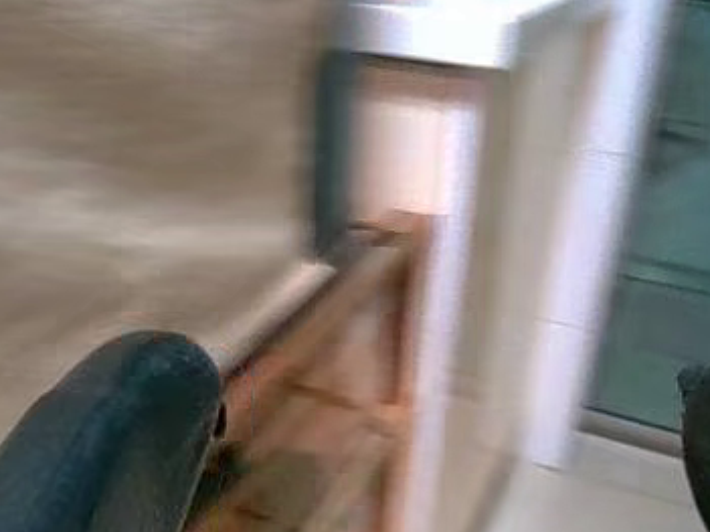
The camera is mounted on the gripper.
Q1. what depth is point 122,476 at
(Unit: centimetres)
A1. about 7 cm

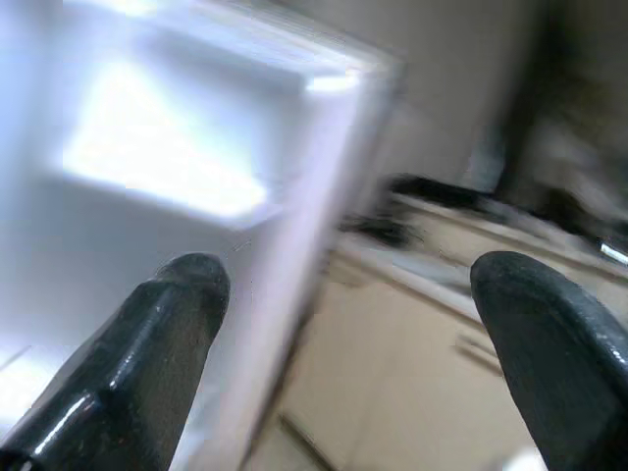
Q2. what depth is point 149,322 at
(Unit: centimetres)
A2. about 7 cm

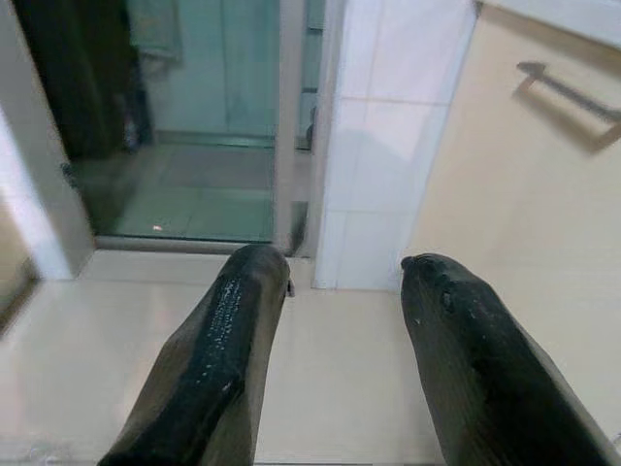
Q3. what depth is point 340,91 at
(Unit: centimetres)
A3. about 78 cm

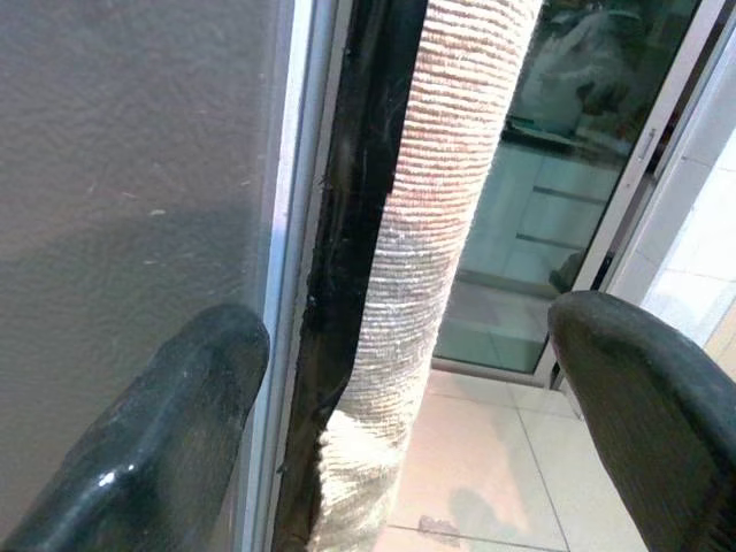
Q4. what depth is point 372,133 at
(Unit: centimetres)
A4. about 9 cm

